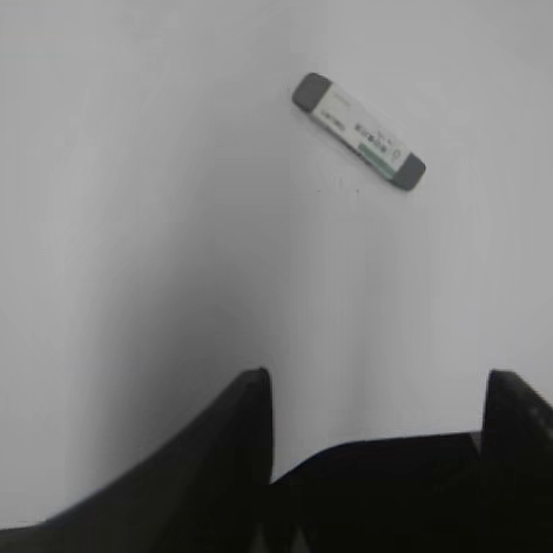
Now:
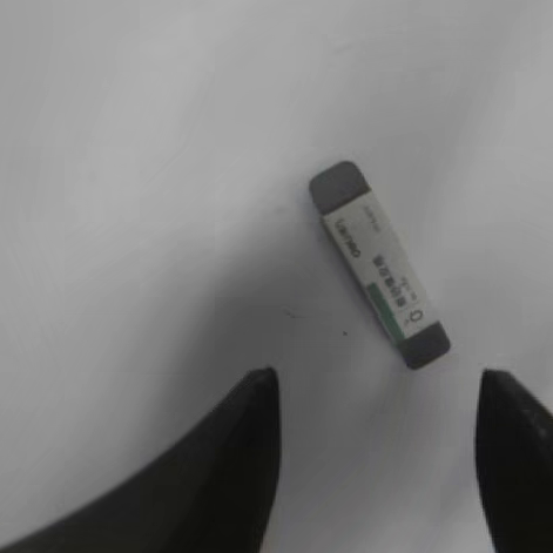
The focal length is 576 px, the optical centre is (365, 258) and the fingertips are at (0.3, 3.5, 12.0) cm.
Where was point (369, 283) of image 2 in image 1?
[359, 144]
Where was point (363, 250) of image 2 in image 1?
[346, 124]
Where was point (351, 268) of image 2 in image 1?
[343, 139]
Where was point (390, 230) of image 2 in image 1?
[357, 104]
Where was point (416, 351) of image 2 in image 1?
[406, 177]
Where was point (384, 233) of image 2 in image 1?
[354, 107]
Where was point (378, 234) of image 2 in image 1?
[351, 109]
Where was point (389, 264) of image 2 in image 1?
[365, 127]
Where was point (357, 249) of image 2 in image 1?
[342, 124]
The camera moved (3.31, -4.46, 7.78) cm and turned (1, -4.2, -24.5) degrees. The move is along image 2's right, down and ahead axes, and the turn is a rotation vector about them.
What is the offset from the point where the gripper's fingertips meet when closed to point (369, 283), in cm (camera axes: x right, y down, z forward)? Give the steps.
Same point in image 1: (359, 144)
Lens distortion: small
Without the rotation = (359, 144) rotated by (-1, 4.2, 24.5) degrees = (446, 170)
Parallax in y = 170 - 283 = -113 px
Pixels from centre = 170 - 258 = -88 px
Depth = (focal length * move down - pixels from centre * move ahead) / parallax = (576 * (-4.46) - (-88) * 7.78) / (-113) = (-2568.96 - (-684.64)) / (-113) = -1884.32 / (-113) = 16.7 cm
Right of the camera = (x - centre x) * depth / focal length = (369 - 365) * 16.7 / 576 = 0.1 cm
Down from the camera = (y - centre y) * depth / focal length = (283 - 258) * 16.7 / 576 = 0.7 cm
From the fingertips = (right, down, depth) - fingertips = (0.1, 0.7, 16.7) - (0.3, 3.5, 12.0) = (-0.2, -2.8, 4.7) cm
Between the fingers? no
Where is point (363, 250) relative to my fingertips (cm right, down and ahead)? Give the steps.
Same point in image 1: (346, 124)
Lens distortion: small
Without the rotation = (346, 124) rotated by (-1, 4.2, 24.5) degrees = (442, 147)
Parallax in y = 147 - 250 = -103 px
Pixels from centre = 147 - 258 = -111 px
Depth = (focal length * move down - pixels from centre * move ahead) / parallax = (576 * (-4.46) - (-111) * 7.78) / (-103) = (-2568.96 - (-863.58)) / (-103) = -1705.38 / (-103) = 16.6 cm
Right of the camera = (x - centre x) * depth / focal length = (363 - 365) * 16.6 / 576 = -0.1 cm
Down from the camera = (y - centre y) * depth / focal length = (250 - 258) * 16.6 / 576 = -0.2 cm
From the fingertips = (right, down, depth) - fingertips = (-0.1, -0.2, 16.6) - (0.3, 3.5, 12.0) = (-0.4, -3.7, 4.6) cm
Between the fingers? no
